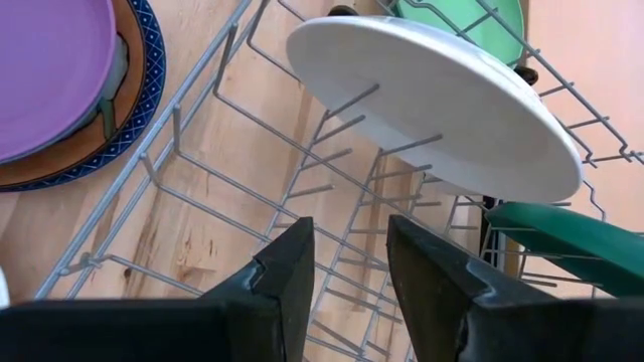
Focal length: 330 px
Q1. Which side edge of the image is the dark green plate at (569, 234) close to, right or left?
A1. right

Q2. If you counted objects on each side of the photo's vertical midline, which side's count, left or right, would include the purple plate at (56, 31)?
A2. left

